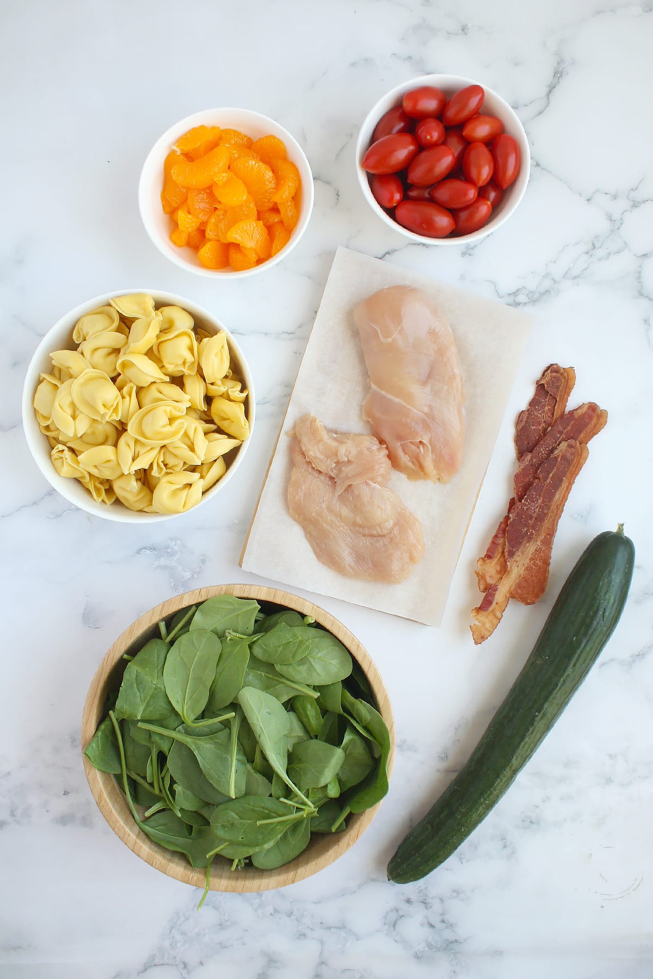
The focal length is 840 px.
How far does the green cucumber at 526,703 lie from the point of view of this shot? -> About 24.9 inches
I need to know: is the spot at 651,464 nearer the camera than the white bowl of tortellini at 138,406 is? -> No
What's the depth of the white ceramic bowl at 66,342 in this frame? -> About 23.6 inches
If you stretched a string from the white bowl of cherry tomatoes at 443,159 straight to the white ceramic bowl at 66,342, how long would it be? -> About 11.7 inches
The white bowl of cherry tomatoes at 443,159 or the spot at 630,678: which one is farther away from the camera? -> The spot at 630,678
